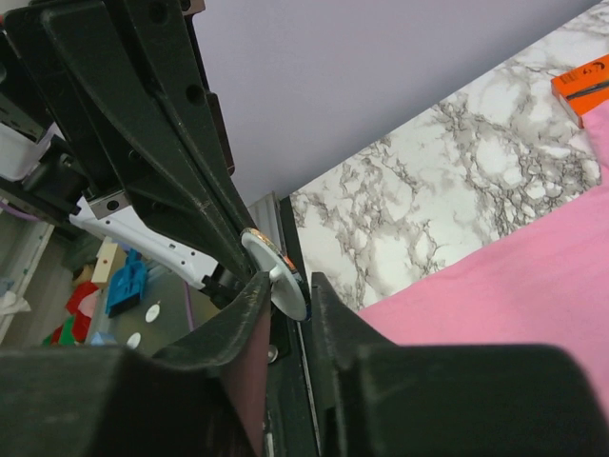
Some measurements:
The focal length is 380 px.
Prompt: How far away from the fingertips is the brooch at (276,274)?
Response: Around 0.5 in, I'd say.

